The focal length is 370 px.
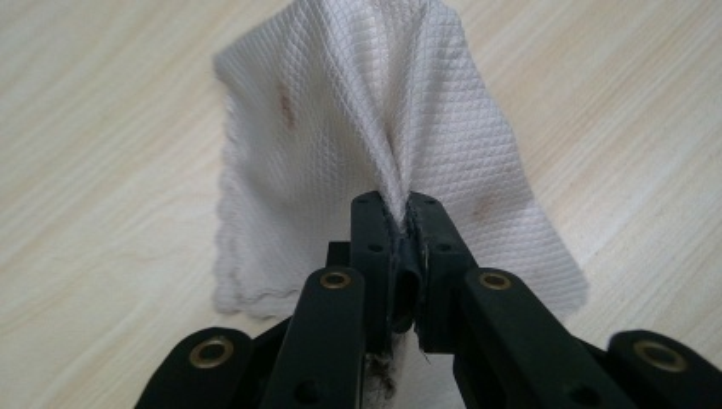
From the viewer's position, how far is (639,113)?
169 millimetres

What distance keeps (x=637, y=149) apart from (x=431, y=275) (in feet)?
0.478

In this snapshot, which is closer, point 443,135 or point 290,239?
point 443,135

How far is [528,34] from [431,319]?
16.1 cm

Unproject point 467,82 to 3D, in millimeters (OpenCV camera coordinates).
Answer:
(38, -43, 131)

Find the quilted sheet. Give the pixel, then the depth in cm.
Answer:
(373, 145), 11.3 cm

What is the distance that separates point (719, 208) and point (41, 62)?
33.1cm

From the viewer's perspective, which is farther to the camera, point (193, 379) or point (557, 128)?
point (557, 128)

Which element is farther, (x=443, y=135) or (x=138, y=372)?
(x=138, y=372)

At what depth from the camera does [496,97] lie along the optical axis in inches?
6.83

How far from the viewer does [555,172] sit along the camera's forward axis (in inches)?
6.52

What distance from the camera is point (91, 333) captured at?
0.160 meters

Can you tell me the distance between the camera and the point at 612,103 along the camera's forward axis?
0.170m

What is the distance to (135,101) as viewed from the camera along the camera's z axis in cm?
18.3

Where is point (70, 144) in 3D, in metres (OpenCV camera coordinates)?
(-0.142, -0.030, 0.180)

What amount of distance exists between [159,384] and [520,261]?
138 mm

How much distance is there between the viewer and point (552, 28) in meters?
0.180

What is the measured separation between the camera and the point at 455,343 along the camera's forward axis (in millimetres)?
80
